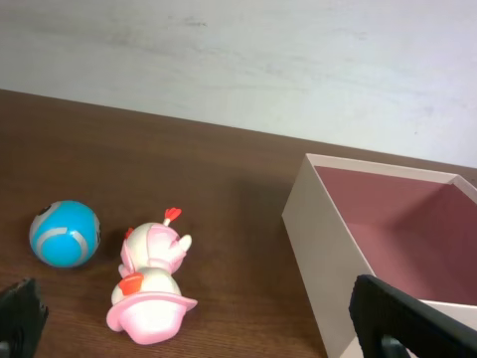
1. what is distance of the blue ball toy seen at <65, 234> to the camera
26.4cm
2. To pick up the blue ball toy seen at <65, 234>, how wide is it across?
5.6cm
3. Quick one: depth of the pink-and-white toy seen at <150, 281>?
23.8cm
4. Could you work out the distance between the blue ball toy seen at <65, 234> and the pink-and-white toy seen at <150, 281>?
8.4cm
